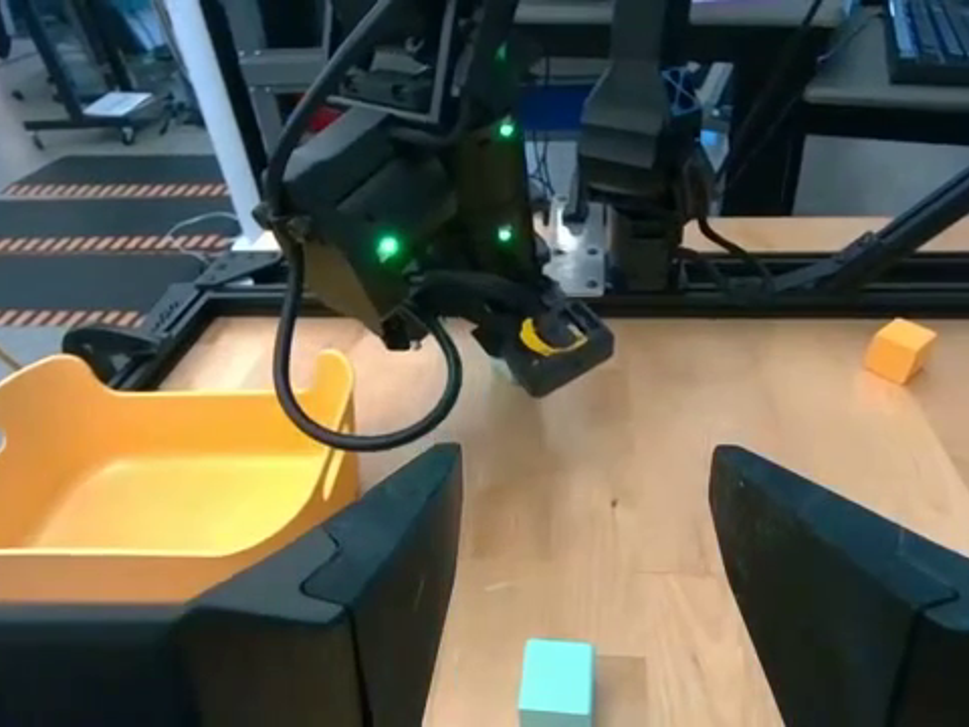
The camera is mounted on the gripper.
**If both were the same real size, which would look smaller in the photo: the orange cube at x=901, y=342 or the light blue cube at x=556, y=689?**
the orange cube

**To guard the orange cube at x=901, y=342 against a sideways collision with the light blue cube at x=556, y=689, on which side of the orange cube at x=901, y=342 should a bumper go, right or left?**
left

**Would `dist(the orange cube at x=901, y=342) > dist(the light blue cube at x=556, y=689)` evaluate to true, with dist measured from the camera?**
yes

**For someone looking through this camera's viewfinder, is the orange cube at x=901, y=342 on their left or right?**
right

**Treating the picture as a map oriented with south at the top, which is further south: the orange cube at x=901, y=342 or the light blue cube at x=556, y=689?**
the orange cube

